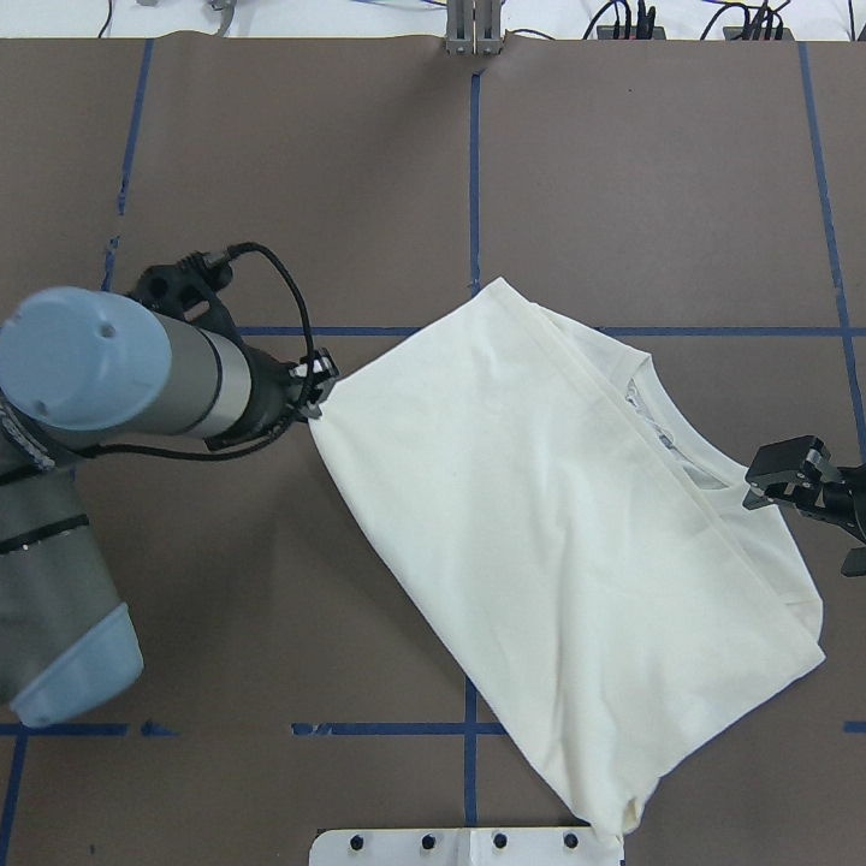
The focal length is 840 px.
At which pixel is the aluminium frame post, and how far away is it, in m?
(472, 27), 0.995 m
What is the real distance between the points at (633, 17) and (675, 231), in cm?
37.1
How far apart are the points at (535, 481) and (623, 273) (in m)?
0.267
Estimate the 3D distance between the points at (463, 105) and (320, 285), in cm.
29.1
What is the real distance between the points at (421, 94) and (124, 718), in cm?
75.5
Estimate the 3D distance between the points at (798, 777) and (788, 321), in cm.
45.6
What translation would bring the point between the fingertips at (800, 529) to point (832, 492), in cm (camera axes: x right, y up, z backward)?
-1.4, 3.5, 9.7
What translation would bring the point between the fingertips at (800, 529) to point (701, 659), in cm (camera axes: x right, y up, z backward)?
-4.5, -13.2, -12.2
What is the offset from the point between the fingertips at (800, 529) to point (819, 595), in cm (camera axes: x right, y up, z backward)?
7.4, -8.0, -15.3
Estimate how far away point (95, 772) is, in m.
0.739
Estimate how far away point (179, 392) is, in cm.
50.0
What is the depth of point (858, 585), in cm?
80.5
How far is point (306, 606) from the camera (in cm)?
79.5
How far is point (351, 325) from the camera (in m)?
0.899
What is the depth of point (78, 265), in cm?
92.8
